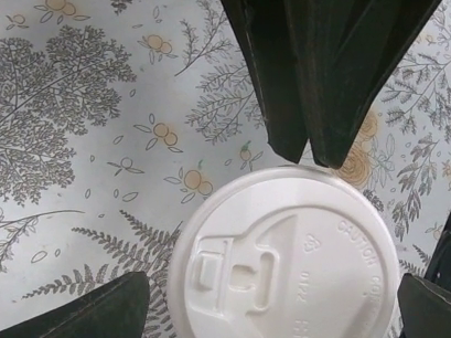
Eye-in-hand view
Prompt: How far are the pincers' tips from the white lid seen at (285, 268)?
Response: 7 millimetres

